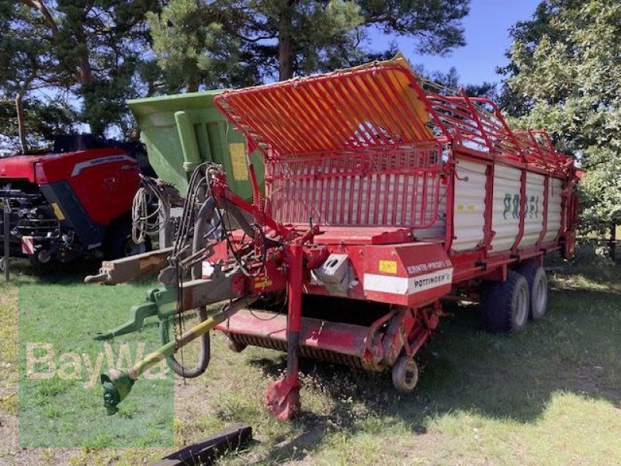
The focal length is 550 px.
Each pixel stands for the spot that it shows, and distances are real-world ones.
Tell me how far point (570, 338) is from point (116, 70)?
32.5 ft

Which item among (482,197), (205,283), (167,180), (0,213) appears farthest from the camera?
(0,213)

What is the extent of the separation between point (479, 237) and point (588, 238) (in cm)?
535

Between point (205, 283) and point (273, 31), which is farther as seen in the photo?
point (273, 31)

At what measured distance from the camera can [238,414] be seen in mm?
3791

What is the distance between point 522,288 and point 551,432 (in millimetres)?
2763

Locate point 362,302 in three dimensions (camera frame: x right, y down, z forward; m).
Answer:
(0.44, 0.59, 4.64)

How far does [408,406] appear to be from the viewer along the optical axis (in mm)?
3980

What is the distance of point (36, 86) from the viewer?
12984 mm

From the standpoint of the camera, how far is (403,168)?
4449 millimetres

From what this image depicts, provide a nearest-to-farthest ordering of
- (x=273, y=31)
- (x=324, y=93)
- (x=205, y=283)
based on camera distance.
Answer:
(x=205, y=283), (x=324, y=93), (x=273, y=31)

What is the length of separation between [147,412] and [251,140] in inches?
97.3

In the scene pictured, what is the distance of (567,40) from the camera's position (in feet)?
33.3

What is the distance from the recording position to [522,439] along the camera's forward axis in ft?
11.5

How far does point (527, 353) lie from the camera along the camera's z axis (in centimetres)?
532

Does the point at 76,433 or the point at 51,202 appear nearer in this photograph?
the point at 76,433

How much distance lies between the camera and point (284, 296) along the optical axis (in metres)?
4.69

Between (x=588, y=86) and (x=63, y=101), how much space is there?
11.6 meters

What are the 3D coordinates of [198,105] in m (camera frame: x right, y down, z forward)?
(-1.27, -1.45, 6.25)

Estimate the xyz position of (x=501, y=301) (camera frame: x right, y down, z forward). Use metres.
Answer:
(2.04, 0.73, 5.88)

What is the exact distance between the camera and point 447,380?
4.52 m

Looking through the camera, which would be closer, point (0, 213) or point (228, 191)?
point (228, 191)

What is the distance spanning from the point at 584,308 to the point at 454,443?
492cm
